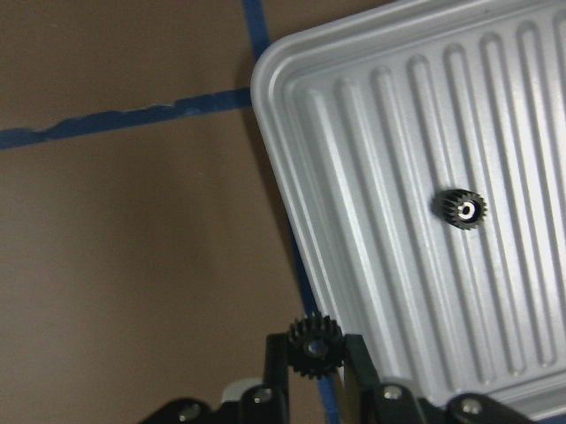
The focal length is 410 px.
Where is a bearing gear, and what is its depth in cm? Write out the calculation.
Position in the image: (315, 336)
Edges: (315, 314), (317, 377)
Apparent span = √((317 - 315)² + (377 - 314)²) = 63 px
Actual span ≈ 2.2 cm
Depth = focal length × actual span / apparent span = 410 × 2.2 / 63 = 14.3 cm
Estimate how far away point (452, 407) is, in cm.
10.5
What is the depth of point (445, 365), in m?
0.26
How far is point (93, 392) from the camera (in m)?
0.26
